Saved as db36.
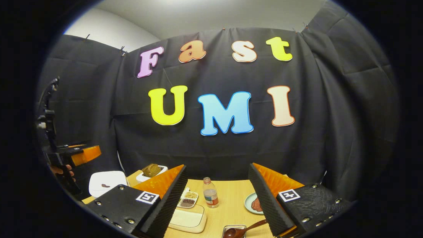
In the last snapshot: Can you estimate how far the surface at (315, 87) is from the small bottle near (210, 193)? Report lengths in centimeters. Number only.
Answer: 99.6
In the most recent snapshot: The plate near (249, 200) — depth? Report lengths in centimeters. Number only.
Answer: 45.7
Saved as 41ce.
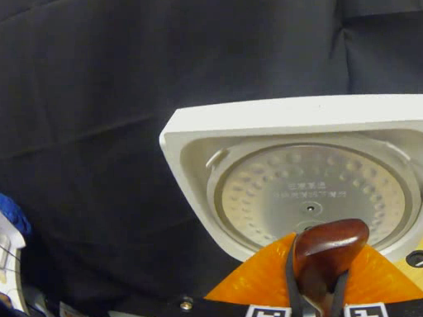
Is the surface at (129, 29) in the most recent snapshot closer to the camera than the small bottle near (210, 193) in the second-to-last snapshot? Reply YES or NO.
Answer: NO
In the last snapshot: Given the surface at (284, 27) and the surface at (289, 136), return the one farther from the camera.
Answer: surface at (284, 27)
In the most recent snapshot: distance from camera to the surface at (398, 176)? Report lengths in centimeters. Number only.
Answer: 17.5
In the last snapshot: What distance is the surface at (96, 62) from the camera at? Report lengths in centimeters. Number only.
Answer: 72.9
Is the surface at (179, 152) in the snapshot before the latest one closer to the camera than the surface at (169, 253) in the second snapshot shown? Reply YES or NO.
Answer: YES
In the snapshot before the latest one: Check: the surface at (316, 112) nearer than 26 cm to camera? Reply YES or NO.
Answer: NO
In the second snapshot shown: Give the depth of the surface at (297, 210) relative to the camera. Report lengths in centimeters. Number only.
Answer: 24.3
